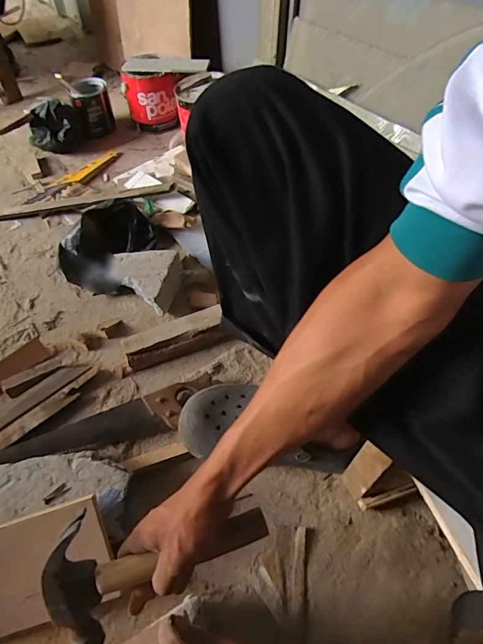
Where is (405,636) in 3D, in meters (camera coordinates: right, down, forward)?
(0.198, 0.381, 0.530)

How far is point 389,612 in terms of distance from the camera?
1.798ft

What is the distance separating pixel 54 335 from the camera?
0.798 metres

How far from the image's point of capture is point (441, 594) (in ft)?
1.831

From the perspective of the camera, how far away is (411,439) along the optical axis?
363mm

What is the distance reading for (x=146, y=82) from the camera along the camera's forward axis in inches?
42.69

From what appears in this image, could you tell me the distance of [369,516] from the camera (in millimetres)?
614

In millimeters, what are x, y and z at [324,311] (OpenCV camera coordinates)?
(65, -8, 334)

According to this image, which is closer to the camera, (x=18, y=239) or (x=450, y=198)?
(x=450, y=198)

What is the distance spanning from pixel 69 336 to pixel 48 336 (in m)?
0.047

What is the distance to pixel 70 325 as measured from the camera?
80.7 centimetres

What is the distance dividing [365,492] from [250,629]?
0.220 m

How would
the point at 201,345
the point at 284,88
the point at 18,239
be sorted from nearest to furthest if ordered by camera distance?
the point at 284,88, the point at 201,345, the point at 18,239

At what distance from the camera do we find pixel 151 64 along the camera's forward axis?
1.079m

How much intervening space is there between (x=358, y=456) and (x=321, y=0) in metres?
0.936

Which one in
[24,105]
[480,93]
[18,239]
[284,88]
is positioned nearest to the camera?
[480,93]

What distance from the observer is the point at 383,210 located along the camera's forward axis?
331 mm

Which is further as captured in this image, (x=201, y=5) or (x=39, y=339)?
(x=201, y=5)

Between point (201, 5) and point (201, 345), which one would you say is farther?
point (201, 5)

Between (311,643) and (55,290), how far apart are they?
2.390 ft

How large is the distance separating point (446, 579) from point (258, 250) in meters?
0.505

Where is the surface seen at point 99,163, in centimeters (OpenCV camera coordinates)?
(-37.4, -41.8, 110.2)

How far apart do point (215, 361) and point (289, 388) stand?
42.0 cm
